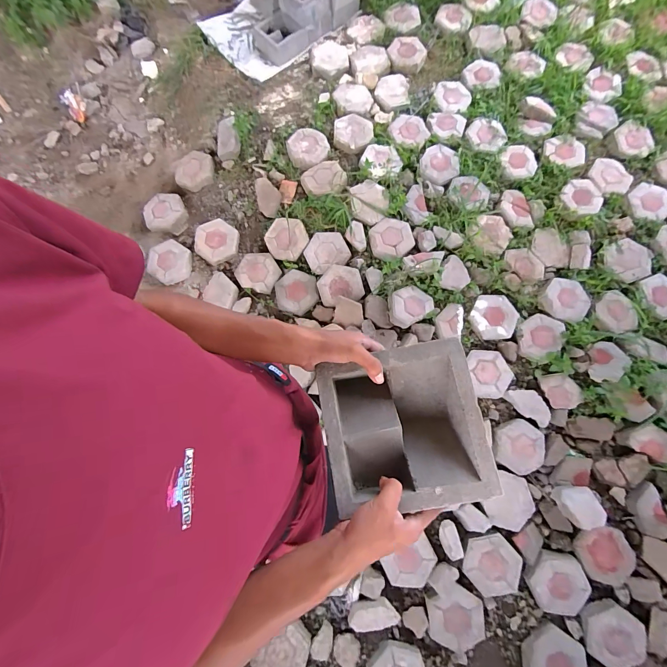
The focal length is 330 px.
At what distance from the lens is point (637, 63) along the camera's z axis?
1.849 metres

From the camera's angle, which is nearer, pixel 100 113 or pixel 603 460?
pixel 603 460

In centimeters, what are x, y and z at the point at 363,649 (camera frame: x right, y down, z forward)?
(10.8, 115.5, 119.0)

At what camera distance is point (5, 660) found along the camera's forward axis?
12.4 centimetres

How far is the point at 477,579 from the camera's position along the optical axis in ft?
3.946

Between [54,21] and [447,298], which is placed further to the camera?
[54,21]

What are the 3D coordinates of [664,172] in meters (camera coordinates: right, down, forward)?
(1.633, -0.795, 1.695)

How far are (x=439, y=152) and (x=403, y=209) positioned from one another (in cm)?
39.4

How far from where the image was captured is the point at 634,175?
170.0 cm

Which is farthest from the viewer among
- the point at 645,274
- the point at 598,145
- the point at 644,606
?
the point at 598,145

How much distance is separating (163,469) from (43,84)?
2601mm

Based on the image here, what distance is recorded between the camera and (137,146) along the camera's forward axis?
5.928 ft

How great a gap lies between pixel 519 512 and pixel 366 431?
1185 mm

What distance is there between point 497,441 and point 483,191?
3.807 feet

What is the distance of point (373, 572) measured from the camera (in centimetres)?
125.0

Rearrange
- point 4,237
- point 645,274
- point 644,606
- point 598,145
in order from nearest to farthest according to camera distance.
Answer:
1. point 4,237
2. point 644,606
3. point 645,274
4. point 598,145

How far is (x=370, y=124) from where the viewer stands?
1.745 metres

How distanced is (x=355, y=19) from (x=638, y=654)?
3.119 meters

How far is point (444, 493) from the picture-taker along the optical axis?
400mm

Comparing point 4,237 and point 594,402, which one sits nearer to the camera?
point 4,237

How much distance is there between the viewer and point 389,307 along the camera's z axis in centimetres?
151.5

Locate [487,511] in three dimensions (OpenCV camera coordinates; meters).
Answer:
(0.591, 0.691, 1.280)

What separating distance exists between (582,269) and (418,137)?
102.2 cm
